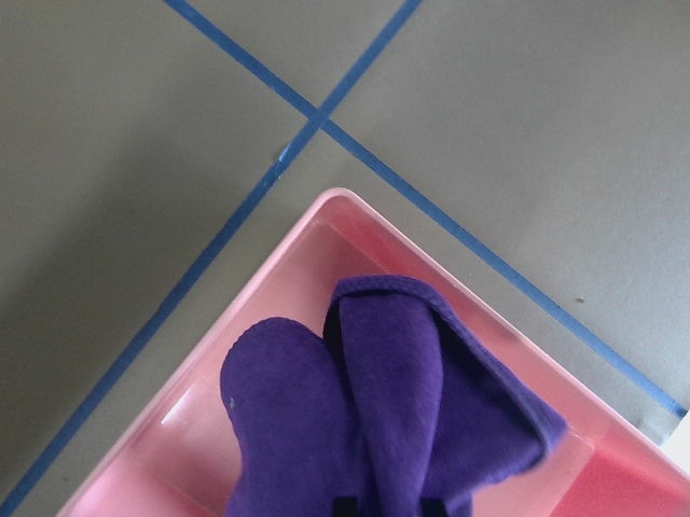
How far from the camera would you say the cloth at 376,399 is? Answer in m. 0.193 m
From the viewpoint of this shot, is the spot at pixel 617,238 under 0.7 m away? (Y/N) Y
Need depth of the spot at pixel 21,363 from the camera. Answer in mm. 353 mm
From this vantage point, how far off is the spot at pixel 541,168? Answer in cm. 41.3 cm
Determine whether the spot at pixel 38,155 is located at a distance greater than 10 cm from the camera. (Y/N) Y
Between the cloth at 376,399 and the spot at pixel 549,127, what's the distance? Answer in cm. 31.6 cm
